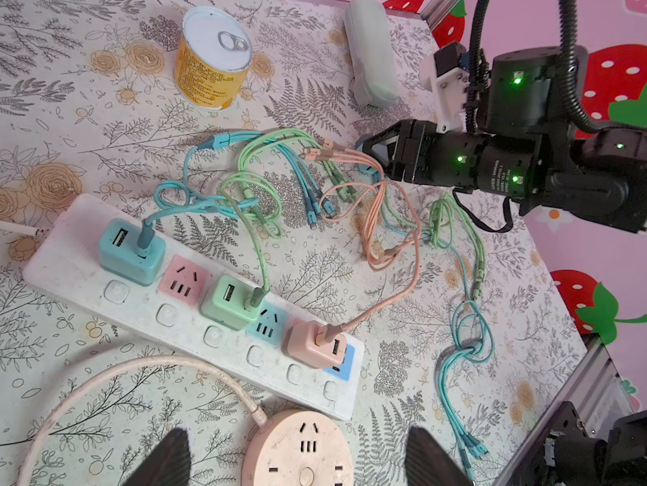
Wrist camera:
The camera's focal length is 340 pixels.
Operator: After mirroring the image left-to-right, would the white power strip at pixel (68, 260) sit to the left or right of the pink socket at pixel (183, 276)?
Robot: right
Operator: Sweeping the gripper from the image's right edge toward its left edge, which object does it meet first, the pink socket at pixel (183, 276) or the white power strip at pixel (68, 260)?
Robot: the pink socket
